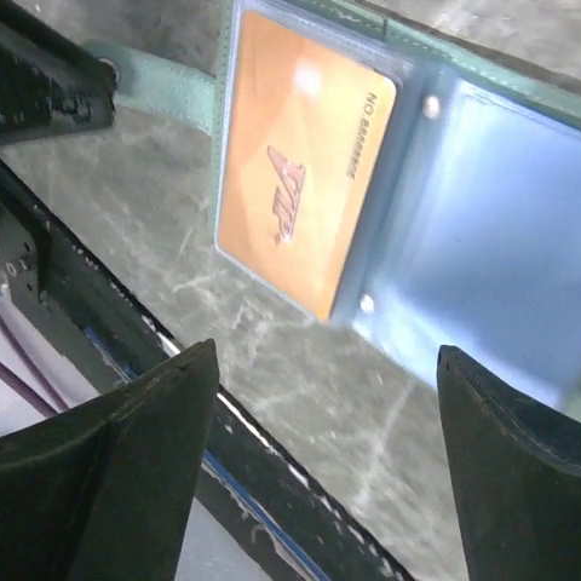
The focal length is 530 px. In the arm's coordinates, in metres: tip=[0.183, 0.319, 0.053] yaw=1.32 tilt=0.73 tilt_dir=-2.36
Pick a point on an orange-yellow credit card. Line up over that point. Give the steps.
Orange-yellow credit card: at (311, 102)
Where the gripper would land: (392, 302)
Error right in the picture ≈ -0.023 m
Error up in the picture ≈ 0.062 m
Picture right, in the arm's axes = (cos(yaw), sin(yaw)) = (cos(1.32), sin(1.32)) = (0.248, 0.969)
Picture up, in the arm's axes = (-sin(yaw), cos(yaw)) = (-0.969, 0.248)
Move = error right × picture right + error up × picture up = -0.023 × (0.248, 0.969) + 0.062 × (-0.969, 0.248) = (-0.066, -0.007) m
New position = tip + move = (0.183, 0.319) + (-0.066, -0.007) = (0.117, 0.312) m
Length of the move = √((-0.066)² + (-0.007)²) = 0.066 m
Lined up already (within 0.02 m)? 0.066 ≥ 0.02, so no
